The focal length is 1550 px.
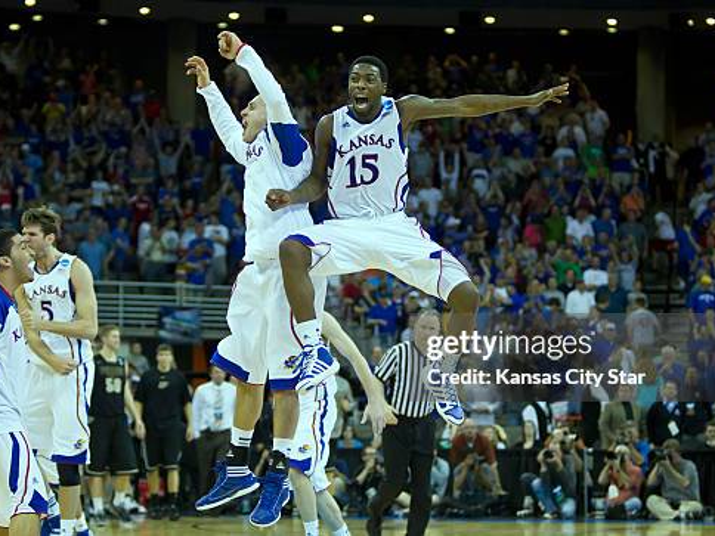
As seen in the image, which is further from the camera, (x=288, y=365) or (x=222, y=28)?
(x=222, y=28)

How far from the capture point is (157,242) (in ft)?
83.3

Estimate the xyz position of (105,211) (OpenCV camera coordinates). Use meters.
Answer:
(-4.34, -0.97, 26.67)

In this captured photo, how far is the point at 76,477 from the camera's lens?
41.3 feet

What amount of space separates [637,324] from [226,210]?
888 cm

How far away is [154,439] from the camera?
19.7 meters

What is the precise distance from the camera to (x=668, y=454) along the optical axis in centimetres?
1919

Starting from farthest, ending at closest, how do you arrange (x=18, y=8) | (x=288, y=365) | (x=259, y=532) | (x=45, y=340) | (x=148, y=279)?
(x=18, y=8) → (x=148, y=279) → (x=259, y=532) → (x=45, y=340) → (x=288, y=365)

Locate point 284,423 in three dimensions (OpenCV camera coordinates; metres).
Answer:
(-0.48, 1.02, 10.20)

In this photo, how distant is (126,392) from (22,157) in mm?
10824

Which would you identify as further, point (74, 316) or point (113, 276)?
point (113, 276)

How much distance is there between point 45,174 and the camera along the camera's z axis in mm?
27524

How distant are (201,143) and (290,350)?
19.9 m

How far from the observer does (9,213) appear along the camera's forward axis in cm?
2585

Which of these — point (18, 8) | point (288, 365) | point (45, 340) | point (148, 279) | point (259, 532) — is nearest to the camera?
point (288, 365)

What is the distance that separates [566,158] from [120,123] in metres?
8.42

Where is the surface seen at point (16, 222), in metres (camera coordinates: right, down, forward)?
(-5.65, -0.76, 25.69)

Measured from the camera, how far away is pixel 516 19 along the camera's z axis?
32.7 m

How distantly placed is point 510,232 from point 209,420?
8295mm

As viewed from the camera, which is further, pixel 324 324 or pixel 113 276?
pixel 113 276

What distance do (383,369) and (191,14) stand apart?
1981 centimetres

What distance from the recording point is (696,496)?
1919 cm

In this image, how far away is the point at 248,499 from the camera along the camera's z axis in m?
20.2
